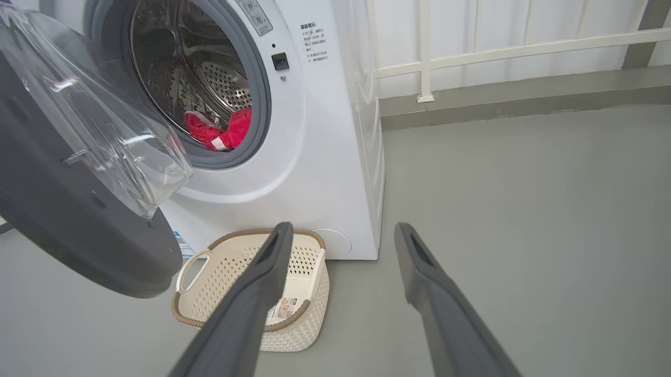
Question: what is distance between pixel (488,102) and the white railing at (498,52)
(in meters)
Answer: Best guess: 0.246m.

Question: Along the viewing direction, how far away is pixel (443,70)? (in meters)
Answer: Close to 1.227m.

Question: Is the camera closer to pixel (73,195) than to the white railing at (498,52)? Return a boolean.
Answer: true

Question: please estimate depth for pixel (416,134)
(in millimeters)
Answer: Roughly 1127mm.

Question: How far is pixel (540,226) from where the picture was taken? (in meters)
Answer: I'd say 0.614m.

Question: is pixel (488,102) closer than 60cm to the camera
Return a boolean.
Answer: false

